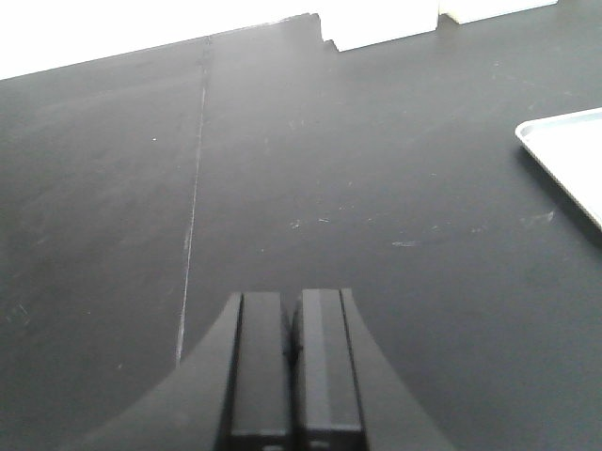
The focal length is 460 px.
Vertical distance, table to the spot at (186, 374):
15.1 centimetres
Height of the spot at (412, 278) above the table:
0.0 centimetres
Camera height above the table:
22.0 centimetres
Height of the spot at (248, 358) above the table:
14.4 centimetres
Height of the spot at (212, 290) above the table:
0.0 centimetres
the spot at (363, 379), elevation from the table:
14.5 centimetres
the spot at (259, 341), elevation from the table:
14.2 centimetres
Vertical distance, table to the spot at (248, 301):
13.9 centimetres
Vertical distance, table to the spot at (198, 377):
15.1 centimetres
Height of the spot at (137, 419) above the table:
15.8 centimetres
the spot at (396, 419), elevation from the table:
14.9 centimetres
